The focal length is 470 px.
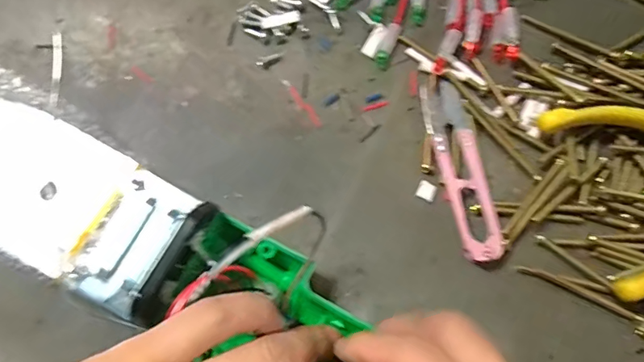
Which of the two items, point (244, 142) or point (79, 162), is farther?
point (244, 142)

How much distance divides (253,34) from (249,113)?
0.153 ft

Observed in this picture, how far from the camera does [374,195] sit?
0.248 m

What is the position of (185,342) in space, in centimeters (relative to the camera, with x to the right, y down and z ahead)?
(-4.5, 5.3, 15.5)

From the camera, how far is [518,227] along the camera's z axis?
0.784 ft

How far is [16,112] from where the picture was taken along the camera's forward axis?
21.3 centimetres

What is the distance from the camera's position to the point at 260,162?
249 millimetres

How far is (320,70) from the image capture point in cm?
26.5

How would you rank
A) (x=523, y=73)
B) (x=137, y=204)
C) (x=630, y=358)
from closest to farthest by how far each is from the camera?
(x=137, y=204) < (x=630, y=358) < (x=523, y=73)

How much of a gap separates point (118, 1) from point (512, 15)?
22.5cm

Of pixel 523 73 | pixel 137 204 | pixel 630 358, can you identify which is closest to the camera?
pixel 137 204

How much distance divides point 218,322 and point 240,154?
0.111 m

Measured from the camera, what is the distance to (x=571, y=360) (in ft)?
0.760

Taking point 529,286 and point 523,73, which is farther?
point 523,73

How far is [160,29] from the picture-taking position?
264 millimetres

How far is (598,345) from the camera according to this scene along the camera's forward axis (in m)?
0.234

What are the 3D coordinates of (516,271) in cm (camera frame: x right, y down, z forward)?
(9.8, 4.5, 24.0)

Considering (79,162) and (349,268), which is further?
(349,268)

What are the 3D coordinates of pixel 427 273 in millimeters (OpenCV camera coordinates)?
(53, 47, 239)

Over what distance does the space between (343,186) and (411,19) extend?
0.107 meters

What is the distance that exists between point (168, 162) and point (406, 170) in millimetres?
125

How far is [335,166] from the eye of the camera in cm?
24.9
